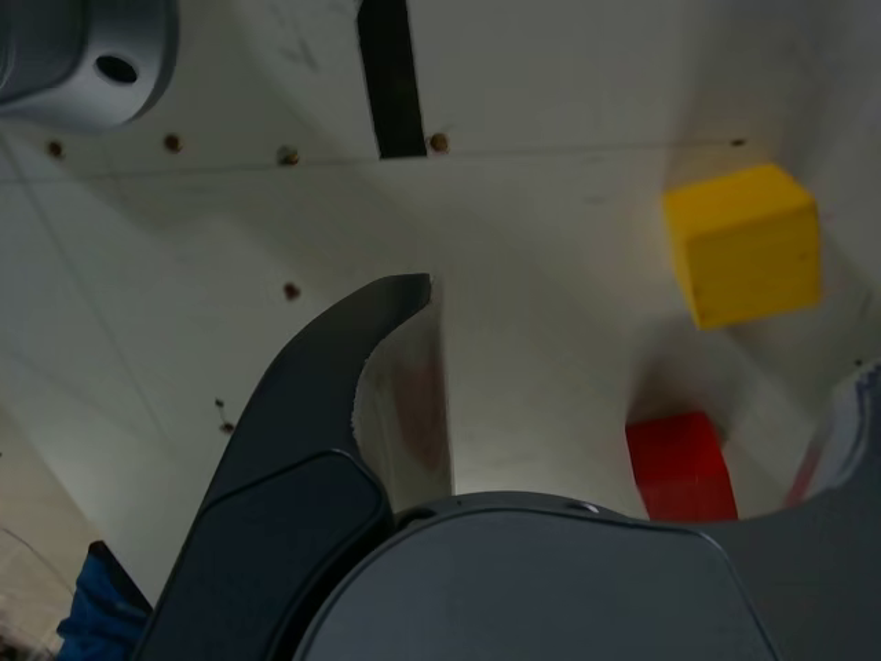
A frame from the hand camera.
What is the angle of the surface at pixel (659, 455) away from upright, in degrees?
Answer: 12°
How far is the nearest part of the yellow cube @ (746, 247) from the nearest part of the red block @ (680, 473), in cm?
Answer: 8.4cm
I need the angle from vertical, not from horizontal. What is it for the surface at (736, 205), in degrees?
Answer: 2°
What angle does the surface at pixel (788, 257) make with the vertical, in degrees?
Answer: 88°
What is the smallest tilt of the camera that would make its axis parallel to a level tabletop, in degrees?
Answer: 54°
